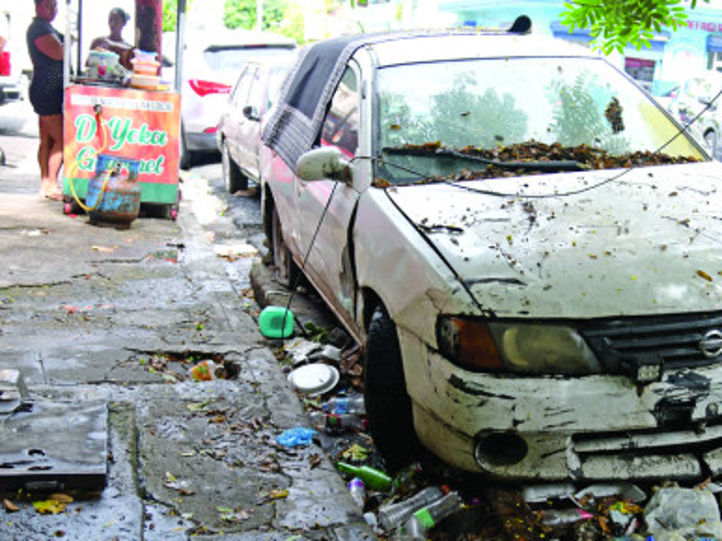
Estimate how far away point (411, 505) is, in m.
3.752
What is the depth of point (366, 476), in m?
4.043
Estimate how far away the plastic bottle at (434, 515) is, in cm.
370.0
